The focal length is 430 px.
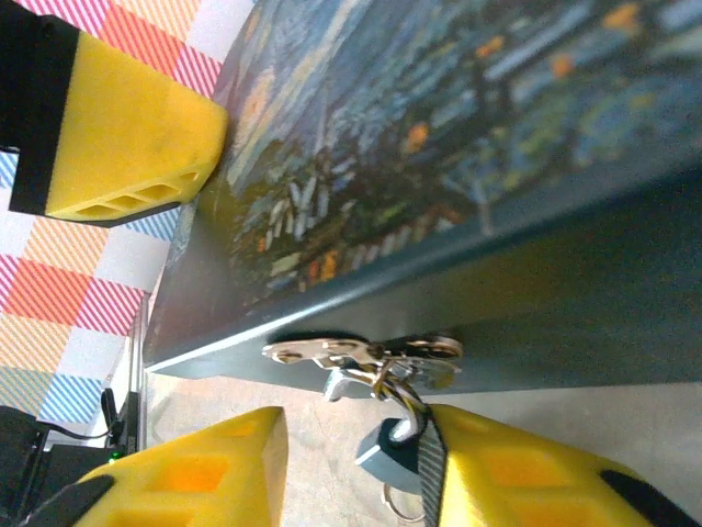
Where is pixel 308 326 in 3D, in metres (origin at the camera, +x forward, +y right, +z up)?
(0.060, -0.005, -0.009)

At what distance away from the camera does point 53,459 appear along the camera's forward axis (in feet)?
1.19

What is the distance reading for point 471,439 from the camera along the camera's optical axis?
74 mm

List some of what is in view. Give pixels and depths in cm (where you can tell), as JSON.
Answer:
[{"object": "hasp", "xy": [362, 354], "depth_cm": 7.0}, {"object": "small silvery ring", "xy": [394, 507]}, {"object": "thin silvery shackle", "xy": [408, 415], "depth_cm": 8.6}, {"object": "padlock", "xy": [384, 459], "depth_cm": 9.6}]

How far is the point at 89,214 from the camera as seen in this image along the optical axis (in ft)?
0.45

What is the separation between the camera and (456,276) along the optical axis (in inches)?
1.57

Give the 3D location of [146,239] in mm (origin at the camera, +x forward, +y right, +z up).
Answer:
(625, -291, 37)

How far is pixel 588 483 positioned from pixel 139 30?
629 mm

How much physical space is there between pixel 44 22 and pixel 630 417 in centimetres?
19.4

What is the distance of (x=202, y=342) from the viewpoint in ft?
0.28

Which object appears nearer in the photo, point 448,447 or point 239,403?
point 448,447

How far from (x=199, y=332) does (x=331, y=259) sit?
0.05 m

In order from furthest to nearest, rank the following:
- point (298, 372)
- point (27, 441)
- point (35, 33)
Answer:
point (27, 441)
point (35, 33)
point (298, 372)

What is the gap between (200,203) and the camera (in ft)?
0.42

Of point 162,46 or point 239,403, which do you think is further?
point 162,46

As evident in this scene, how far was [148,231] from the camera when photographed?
2.040 ft

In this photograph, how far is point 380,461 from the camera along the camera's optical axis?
0.10 m

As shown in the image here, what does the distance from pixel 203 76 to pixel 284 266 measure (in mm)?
592
